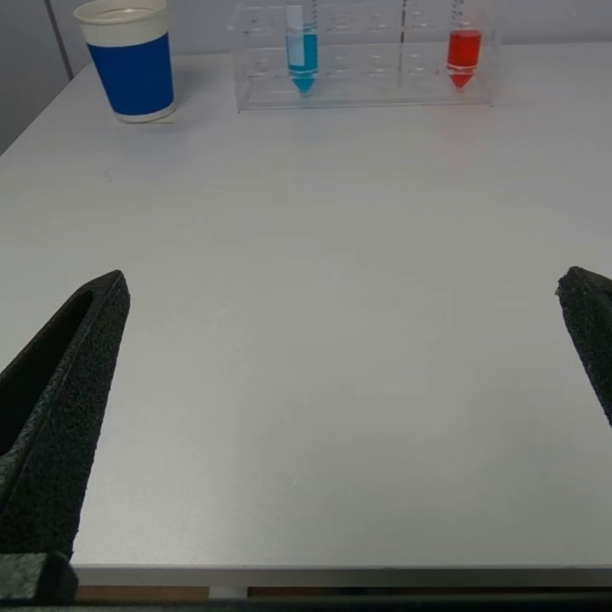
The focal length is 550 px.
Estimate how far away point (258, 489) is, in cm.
23.4
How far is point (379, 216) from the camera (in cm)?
38.2
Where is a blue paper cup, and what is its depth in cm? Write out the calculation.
Pixel: (137, 96)
Opposite edges: (95, 63), (170, 57)
Span in the image = √((170 − 95)² + (63 − 57)²) = 75 px
Physical span ≈ 6.5 cm
Depth = focal length × physical span / span in the image = 550 × 6.5 / 75 = 47.7 cm
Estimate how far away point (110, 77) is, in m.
0.483
